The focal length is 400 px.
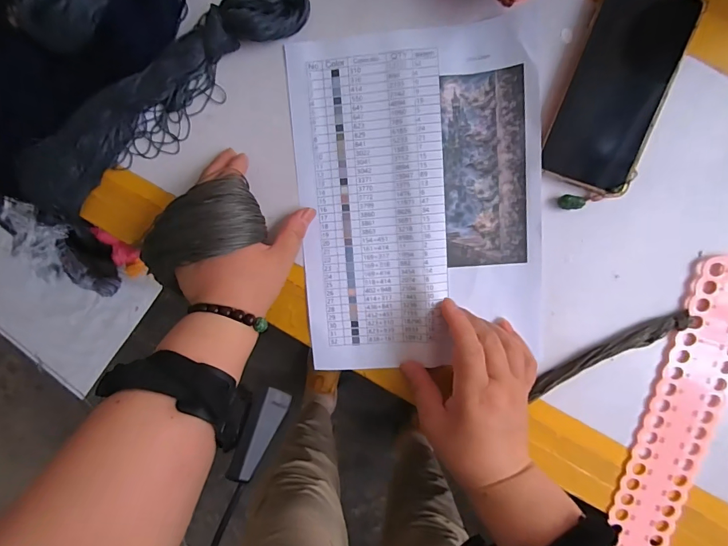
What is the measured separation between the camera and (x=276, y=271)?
33.4cm

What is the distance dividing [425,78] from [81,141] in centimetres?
31.1

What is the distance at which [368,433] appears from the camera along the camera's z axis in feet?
3.884

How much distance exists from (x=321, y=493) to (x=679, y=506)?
45.3cm

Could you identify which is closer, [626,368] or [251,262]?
[251,262]

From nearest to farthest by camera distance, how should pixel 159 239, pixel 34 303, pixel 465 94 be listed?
pixel 159 239 → pixel 465 94 → pixel 34 303

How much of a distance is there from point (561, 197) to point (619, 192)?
43 mm

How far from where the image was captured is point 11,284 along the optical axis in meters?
1.002

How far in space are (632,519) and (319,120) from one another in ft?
1.524

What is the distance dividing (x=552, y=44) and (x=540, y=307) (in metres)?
0.221

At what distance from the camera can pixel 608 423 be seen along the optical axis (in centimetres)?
38.6

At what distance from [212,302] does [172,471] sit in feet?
0.408

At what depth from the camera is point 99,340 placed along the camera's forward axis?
106.2 centimetres

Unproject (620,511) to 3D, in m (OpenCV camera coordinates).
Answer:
(0.235, 0.221, 0.398)

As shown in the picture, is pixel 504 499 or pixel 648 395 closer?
pixel 504 499

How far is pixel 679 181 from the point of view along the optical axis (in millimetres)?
361

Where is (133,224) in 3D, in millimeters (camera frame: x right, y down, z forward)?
(-223, -47, 368)

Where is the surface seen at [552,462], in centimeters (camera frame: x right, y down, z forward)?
(17.2, 17.5, 39.1)

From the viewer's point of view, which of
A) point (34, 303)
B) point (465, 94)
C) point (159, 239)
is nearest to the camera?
point (159, 239)

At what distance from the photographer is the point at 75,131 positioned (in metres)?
0.335

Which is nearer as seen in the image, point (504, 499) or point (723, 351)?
point (504, 499)

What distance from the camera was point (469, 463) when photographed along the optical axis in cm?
31.8

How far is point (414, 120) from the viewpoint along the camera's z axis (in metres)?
0.346
